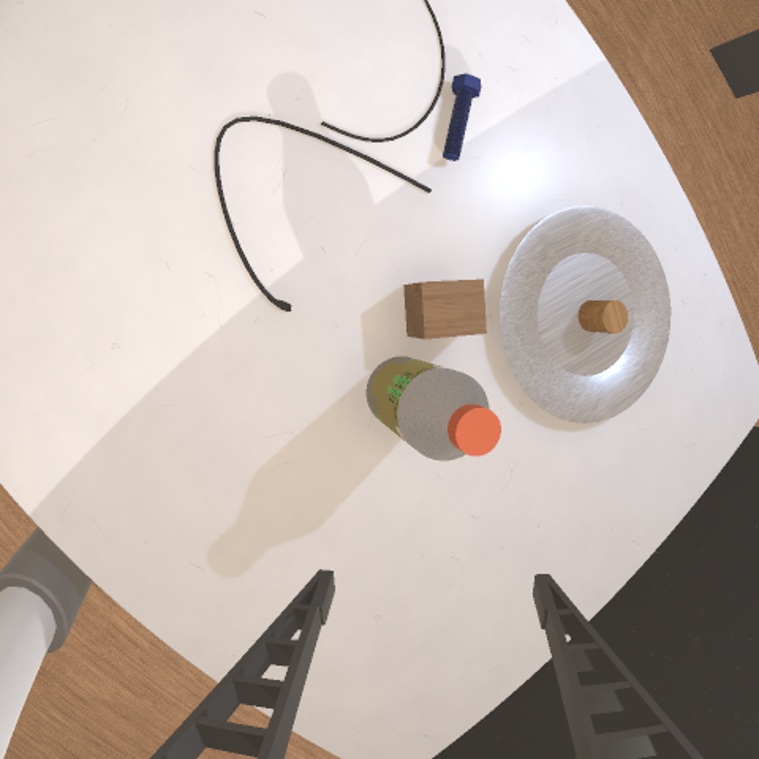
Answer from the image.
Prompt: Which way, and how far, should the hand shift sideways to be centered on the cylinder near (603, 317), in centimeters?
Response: right by 15.7 centimeters

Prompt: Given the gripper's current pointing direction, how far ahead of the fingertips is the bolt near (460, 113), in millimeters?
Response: 355 millimeters

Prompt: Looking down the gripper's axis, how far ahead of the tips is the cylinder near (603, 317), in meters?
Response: 0.360 meters

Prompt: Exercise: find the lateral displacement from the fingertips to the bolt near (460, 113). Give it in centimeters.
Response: right by 2.0 centimeters

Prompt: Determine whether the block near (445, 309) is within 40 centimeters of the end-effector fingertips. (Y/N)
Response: Y

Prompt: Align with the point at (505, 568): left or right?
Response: right

